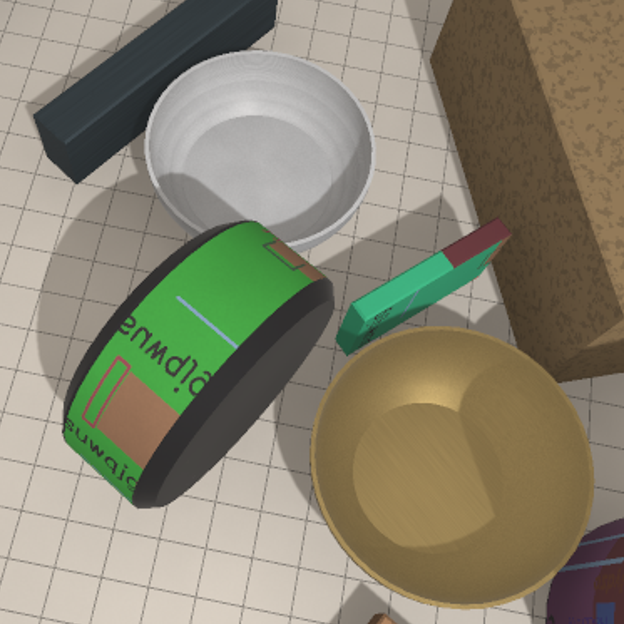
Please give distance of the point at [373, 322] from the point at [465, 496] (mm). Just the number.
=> 66
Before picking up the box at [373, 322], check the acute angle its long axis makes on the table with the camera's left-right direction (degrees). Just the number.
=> 34
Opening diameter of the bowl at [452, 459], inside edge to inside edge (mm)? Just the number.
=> 84
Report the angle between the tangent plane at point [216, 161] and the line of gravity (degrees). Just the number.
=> 90
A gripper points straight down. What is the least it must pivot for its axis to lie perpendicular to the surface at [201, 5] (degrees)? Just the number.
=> 0
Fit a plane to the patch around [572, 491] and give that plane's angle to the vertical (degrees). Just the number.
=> 17
